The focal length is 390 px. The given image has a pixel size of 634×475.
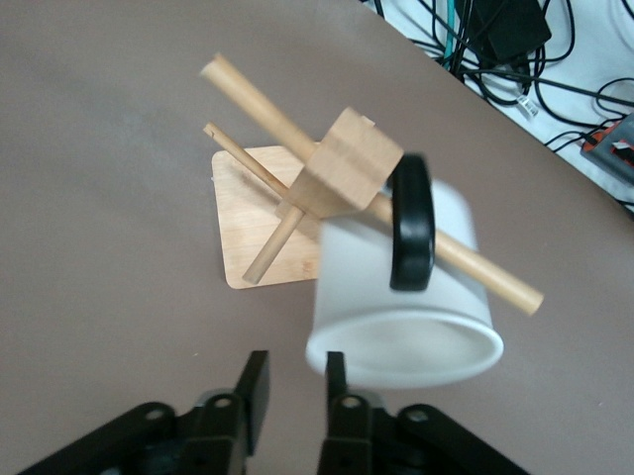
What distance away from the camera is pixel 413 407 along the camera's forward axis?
0.370ft

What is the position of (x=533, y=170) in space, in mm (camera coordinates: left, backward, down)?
(-286, -512, -95)

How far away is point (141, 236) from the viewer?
0.441 meters

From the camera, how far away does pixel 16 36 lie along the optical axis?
42.0 centimetres

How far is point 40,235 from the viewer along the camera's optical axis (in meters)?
0.425

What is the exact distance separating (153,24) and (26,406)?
0.456m

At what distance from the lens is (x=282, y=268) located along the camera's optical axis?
456mm

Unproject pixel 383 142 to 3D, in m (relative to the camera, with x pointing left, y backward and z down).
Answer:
(-0.021, -0.126, -0.033)

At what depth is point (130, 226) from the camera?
439mm

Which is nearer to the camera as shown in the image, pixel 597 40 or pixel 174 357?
pixel 174 357

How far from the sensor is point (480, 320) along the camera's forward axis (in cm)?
16.3

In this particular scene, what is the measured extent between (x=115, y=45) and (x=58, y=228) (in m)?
0.218

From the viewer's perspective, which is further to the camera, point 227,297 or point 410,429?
point 227,297

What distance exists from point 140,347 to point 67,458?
38.7cm

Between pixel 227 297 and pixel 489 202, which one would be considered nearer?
pixel 227 297

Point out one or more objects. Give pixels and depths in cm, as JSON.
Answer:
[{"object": "peg", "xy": [495, 282], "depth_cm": 14.2}, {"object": "cup", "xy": [396, 298], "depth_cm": 15.6}, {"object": "power brick", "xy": [510, 30], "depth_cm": 48.0}]

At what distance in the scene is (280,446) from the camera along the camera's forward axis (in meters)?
0.467

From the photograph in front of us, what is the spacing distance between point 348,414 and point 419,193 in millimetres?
78
